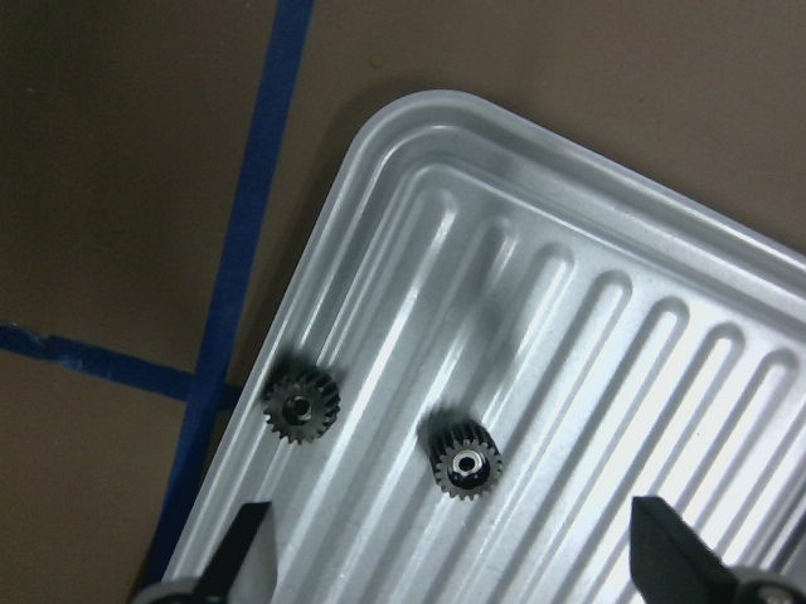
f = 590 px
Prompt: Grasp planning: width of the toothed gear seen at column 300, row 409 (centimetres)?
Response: 2.2 centimetres

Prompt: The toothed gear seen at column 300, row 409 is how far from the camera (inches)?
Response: 7.0 inches

